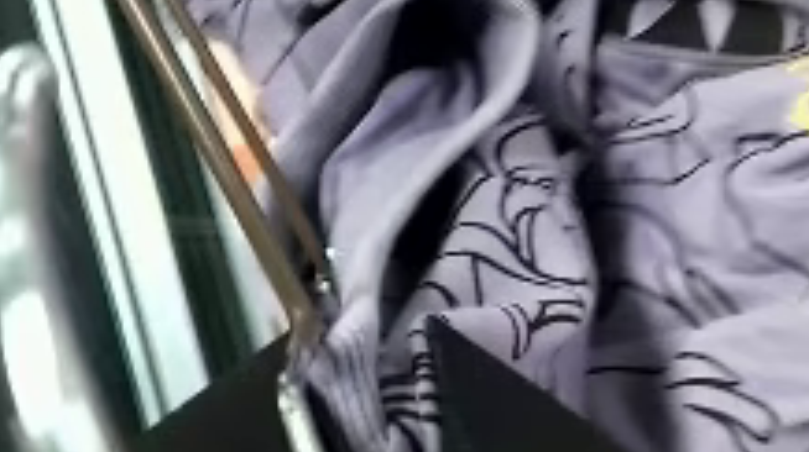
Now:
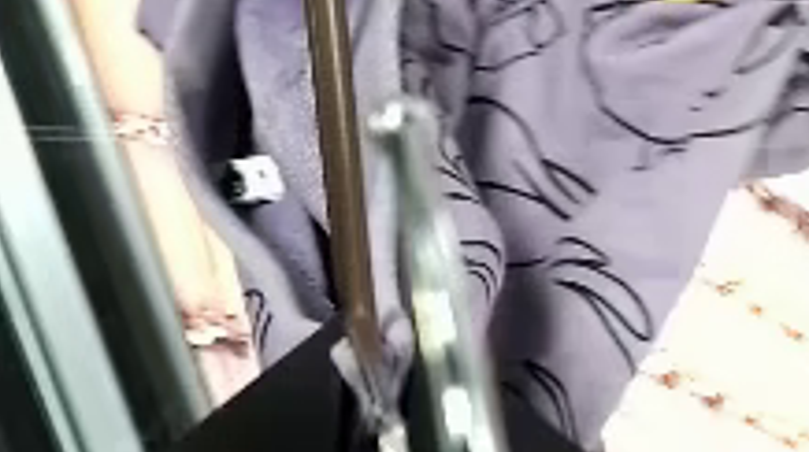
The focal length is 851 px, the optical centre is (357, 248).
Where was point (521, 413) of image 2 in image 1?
on the gripper
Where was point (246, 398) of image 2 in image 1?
on the gripper
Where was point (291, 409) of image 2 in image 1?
on the gripper
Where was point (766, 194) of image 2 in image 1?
out of view
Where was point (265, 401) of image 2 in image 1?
on the gripper
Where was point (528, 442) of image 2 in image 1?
on the gripper
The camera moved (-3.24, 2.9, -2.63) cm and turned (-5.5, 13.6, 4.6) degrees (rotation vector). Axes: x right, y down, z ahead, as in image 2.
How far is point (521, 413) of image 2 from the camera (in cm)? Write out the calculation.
Same point in image 1: it moves with the camera, so can't triangulate
Depth by eye ≈ 11.6 cm
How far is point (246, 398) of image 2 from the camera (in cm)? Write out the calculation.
Same point in image 1: it moves with the camera, so can't triangulate
Depth by eye ≈ 12.0 cm
